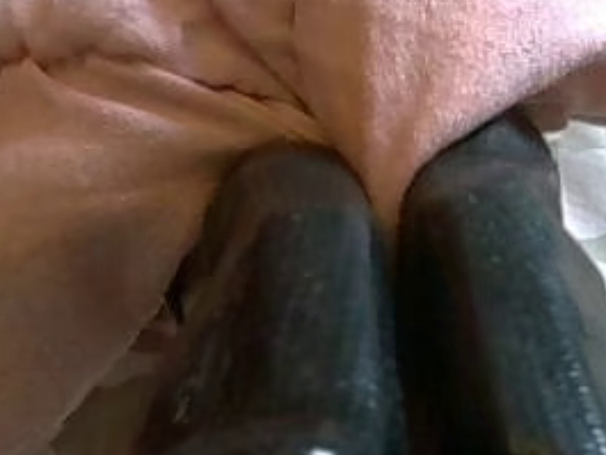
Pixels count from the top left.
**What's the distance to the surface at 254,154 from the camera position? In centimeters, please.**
Approximately 8.3 centimeters

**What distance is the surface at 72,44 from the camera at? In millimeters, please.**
Approximately 100 millimeters

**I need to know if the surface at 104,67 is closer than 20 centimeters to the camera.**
Yep

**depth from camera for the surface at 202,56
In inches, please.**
Approximately 3.7 inches

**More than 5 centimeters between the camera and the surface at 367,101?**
Yep

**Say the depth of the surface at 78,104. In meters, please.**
Approximately 0.099 meters

